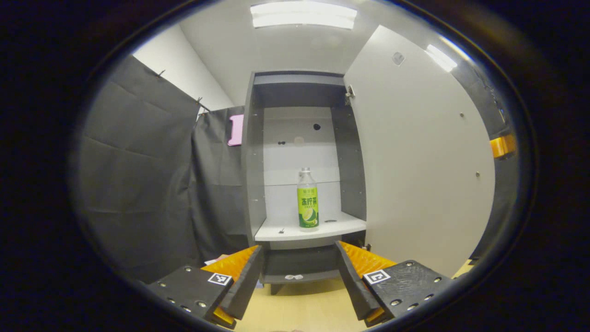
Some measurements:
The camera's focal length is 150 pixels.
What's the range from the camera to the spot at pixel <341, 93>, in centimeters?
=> 56.9 centimeters
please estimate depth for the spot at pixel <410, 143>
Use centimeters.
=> 22.7 centimeters
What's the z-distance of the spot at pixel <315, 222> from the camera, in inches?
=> 17.0 inches
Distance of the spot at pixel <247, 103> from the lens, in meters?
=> 0.433 meters
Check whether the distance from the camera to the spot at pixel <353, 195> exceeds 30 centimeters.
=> Yes
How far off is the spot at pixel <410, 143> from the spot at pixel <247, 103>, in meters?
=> 0.481 meters
